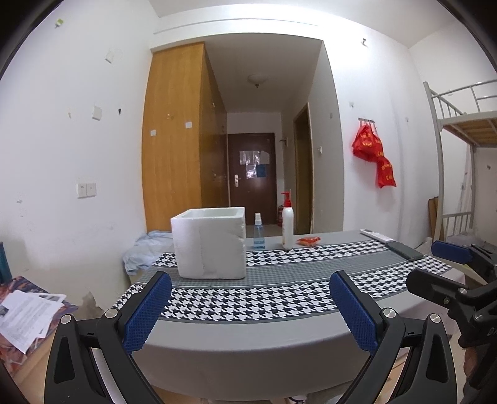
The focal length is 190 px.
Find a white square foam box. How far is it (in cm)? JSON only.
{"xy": [211, 244], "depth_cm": 44.9}
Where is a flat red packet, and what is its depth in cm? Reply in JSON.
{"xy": [308, 240], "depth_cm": 68.0}
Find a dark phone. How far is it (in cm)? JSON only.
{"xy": [403, 250], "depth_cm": 49.5}
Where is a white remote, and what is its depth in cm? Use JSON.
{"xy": [376, 235], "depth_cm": 68.2}
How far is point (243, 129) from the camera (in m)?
3.916
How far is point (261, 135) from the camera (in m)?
3.945
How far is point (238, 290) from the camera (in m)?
0.418
